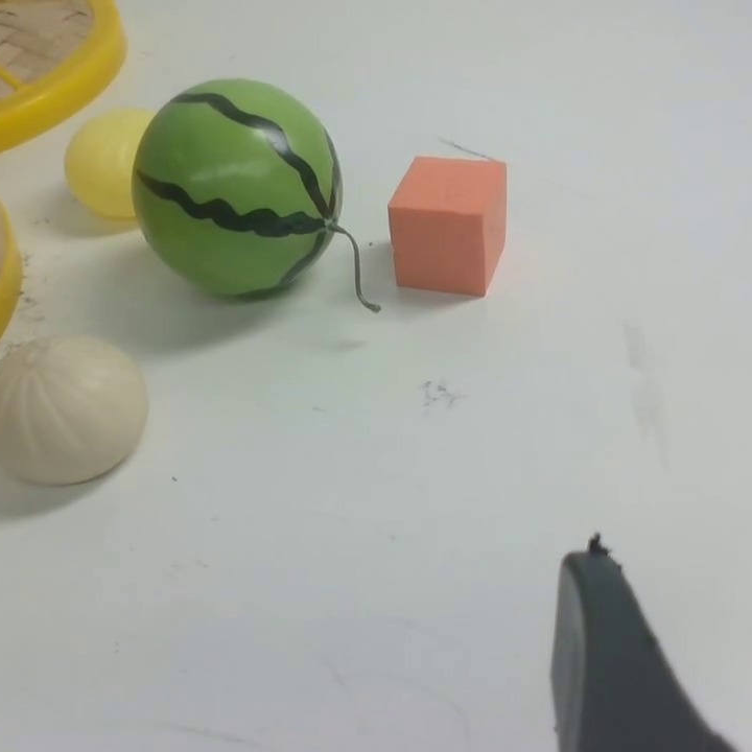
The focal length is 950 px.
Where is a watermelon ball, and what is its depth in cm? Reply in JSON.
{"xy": [236, 170], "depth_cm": 31.7}
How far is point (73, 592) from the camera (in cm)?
28.3
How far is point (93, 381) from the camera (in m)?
0.298
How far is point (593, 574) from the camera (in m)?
0.103
